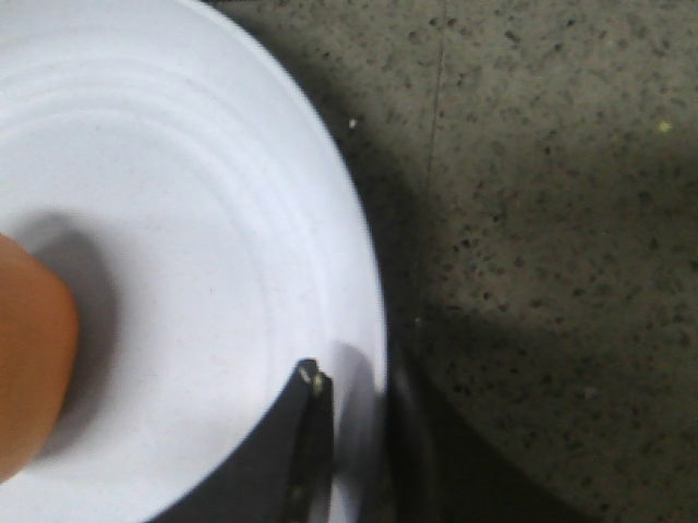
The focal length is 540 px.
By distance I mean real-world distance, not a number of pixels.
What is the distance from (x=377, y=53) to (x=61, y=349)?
118mm

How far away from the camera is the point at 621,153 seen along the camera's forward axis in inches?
5.28

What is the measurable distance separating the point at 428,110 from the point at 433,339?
0.206 ft

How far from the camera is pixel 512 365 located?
0.13 meters

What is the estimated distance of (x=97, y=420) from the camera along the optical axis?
147mm

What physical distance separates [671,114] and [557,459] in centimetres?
8.8

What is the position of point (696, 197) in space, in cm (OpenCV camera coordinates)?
(8.3, -1.2, 12.8)

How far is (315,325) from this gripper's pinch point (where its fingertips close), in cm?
2.2

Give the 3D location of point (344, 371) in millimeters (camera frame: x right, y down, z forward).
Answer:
(0, 28, 122)

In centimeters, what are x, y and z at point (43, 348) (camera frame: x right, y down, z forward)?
(-7.3, 2.4, 13.0)

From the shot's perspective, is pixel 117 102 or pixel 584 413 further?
pixel 117 102

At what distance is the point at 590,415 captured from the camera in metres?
0.13

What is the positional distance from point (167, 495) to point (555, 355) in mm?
105

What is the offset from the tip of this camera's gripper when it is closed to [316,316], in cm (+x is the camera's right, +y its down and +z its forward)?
(-1.0, -1.5, 1.5)

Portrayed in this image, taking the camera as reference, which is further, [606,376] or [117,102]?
[117,102]

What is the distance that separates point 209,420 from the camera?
0.14 meters

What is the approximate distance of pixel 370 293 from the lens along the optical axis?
11.8cm

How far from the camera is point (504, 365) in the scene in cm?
13.3

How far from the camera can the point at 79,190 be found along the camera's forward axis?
162 mm

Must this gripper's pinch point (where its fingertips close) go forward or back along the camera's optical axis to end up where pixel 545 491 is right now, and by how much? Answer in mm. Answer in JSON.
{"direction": "back", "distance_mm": 50}

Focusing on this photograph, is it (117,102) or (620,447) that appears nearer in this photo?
(620,447)

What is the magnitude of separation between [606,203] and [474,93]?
0.04m

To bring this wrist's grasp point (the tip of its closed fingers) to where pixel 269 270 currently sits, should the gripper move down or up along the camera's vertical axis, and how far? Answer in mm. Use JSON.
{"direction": "up", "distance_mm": 26}

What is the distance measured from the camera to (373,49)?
0.516 ft
